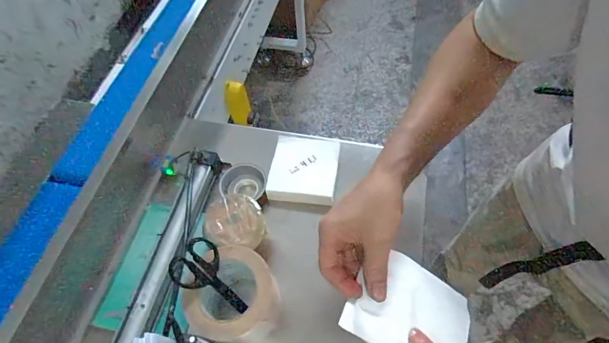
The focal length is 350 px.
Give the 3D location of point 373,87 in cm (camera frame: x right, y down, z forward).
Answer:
(36.7, -44.4, 186.1)

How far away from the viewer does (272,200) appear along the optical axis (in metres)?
0.642

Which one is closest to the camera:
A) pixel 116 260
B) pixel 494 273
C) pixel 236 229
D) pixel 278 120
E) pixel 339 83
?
pixel 236 229

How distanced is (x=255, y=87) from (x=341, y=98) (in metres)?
0.436

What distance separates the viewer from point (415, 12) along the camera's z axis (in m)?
2.190

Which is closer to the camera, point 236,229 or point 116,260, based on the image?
point 236,229

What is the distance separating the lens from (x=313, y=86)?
1842 mm

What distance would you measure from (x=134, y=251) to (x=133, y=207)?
0.255 feet

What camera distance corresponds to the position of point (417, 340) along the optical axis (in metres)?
0.322

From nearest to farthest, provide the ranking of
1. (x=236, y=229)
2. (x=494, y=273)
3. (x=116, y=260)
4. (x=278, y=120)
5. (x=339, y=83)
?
(x=236, y=229) → (x=116, y=260) → (x=494, y=273) → (x=278, y=120) → (x=339, y=83)

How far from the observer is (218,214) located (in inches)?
20.92

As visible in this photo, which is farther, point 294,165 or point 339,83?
point 339,83

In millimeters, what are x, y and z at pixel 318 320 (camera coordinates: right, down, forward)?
(24, 264, 621)

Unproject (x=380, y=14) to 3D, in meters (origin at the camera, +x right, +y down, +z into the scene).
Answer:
(0.465, -0.962, 2.158)

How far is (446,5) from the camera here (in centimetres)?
226.5

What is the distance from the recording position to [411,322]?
1.112ft

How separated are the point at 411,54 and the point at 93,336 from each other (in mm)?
1923

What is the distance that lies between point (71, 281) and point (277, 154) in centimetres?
38.1

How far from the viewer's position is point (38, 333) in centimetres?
50.4

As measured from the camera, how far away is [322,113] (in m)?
1.752

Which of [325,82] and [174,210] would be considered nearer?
[174,210]

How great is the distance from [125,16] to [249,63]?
1428 mm

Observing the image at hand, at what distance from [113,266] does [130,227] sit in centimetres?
6.8
